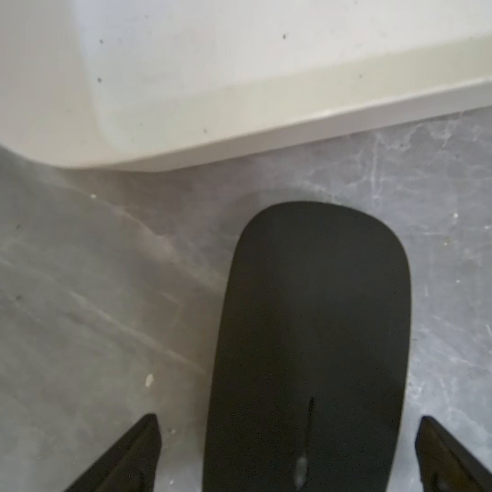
Robot, how far forward along the tool axis is the black mouse from your fingertips? Answer in a sentence. The along-axis distance from the fingertips to the black mouse works out to 9 mm.
Estimate how far the black mouse sits to the left or right of the gripper tips. Answer in a sentence. The left-right offset of the black mouse with respect to the end effector is 9 mm right.
